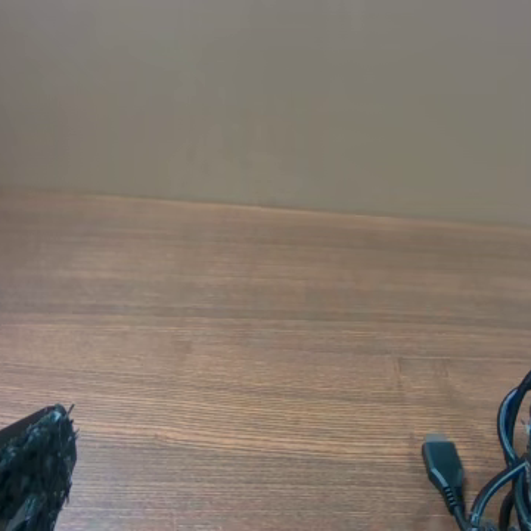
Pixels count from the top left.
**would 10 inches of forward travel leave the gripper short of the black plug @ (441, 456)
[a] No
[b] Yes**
a

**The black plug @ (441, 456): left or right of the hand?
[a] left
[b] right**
b

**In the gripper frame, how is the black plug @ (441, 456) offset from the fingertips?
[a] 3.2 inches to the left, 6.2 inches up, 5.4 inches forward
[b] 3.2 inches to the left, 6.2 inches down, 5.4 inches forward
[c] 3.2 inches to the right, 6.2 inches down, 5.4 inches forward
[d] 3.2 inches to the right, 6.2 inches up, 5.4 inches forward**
c

